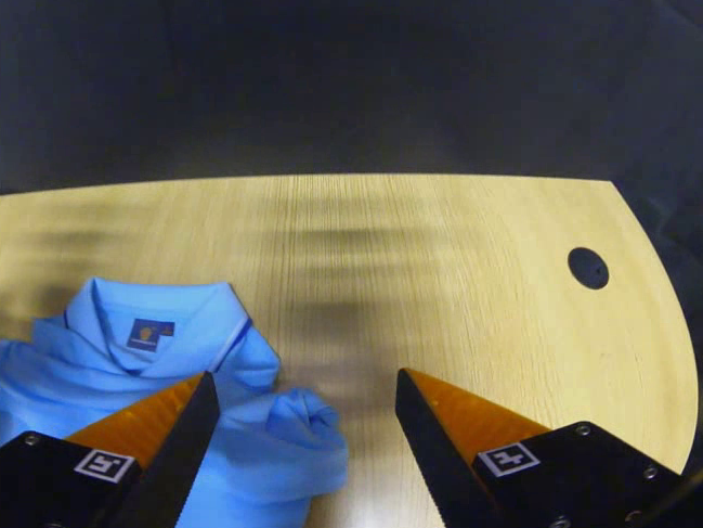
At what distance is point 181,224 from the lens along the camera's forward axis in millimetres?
333

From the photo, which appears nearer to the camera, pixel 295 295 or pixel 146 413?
pixel 146 413

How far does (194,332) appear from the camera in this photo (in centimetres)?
24.3

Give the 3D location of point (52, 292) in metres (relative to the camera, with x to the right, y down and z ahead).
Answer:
(-0.309, 0.044, 0.264)

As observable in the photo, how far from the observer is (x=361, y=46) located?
9.05 inches

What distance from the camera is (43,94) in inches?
7.94

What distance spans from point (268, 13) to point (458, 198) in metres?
0.289

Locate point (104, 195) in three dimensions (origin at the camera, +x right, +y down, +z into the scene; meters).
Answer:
(-0.316, -0.095, 0.357)

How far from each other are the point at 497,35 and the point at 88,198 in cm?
51.5

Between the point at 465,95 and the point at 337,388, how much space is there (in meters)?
0.309

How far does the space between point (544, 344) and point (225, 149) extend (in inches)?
14.92

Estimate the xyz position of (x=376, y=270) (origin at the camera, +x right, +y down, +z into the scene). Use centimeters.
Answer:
(2.3, 0.7, 31.0)

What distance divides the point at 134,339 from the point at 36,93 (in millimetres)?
303

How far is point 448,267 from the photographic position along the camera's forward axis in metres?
0.317

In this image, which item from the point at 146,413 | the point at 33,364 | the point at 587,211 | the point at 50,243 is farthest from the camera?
the point at 587,211

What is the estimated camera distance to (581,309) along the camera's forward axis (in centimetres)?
28.9

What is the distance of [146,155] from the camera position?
1.052 ft

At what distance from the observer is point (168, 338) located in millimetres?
248

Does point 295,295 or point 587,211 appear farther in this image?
point 587,211

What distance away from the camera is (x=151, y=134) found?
0.954 ft

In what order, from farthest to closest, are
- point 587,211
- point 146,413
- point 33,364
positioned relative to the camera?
point 587,211, point 33,364, point 146,413

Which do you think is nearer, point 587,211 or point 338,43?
point 338,43

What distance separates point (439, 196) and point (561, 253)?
6.26 inches
